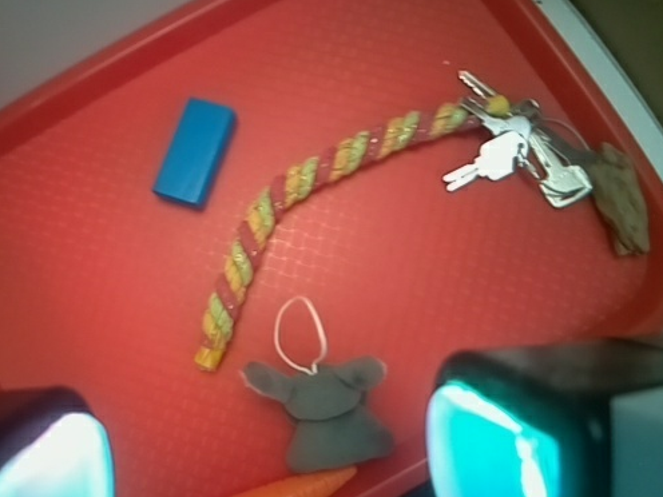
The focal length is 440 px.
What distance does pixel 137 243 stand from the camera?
246mm

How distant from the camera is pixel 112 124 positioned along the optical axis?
25.7 centimetres

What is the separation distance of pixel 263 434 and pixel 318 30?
0.244 meters

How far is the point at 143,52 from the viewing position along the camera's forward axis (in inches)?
10.16

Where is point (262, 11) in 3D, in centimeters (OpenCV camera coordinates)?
(-4.3, -15.1, 27.7)

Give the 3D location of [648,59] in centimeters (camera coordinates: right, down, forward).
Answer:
(19.9, -11.8, 28.0)

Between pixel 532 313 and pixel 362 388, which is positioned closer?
pixel 362 388

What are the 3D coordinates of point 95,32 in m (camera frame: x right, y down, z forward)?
(-0.138, -0.129, 0.242)

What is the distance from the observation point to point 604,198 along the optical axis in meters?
0.259

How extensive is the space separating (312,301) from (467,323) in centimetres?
8.6

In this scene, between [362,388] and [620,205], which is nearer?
[362,388]

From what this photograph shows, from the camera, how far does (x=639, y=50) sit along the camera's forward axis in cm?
28.1

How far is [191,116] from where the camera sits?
249 mm

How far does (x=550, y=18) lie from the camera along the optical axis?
11.77 inches

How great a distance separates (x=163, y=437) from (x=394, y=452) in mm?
125

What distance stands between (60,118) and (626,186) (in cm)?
33.5

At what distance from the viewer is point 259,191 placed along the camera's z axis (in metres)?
0.256

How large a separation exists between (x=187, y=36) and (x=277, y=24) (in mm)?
57

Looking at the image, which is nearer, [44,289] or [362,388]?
[362,388]

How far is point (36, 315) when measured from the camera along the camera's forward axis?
234 mm

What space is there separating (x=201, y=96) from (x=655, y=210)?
27.2cm
